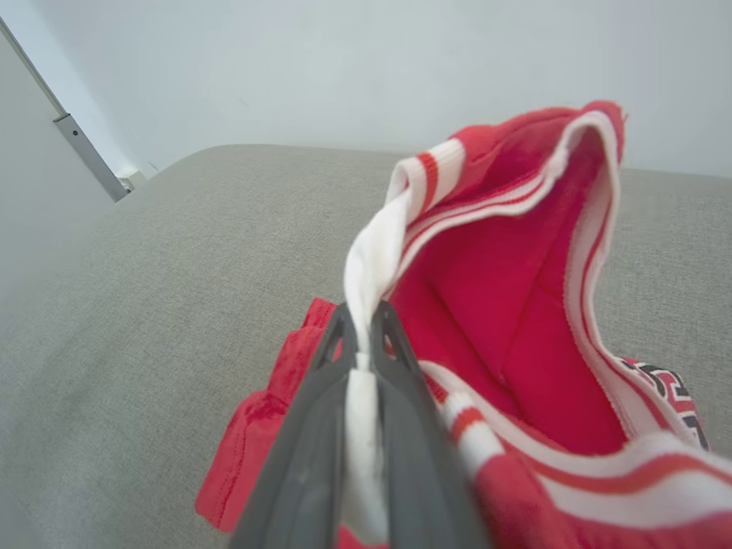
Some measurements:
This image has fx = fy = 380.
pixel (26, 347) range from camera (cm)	35.8
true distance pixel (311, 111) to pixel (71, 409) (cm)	58.8
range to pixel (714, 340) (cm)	20.0
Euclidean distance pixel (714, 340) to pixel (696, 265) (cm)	6.5
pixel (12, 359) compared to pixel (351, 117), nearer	pixel (12, 359)
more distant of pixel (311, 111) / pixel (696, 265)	pixel (311, 111)
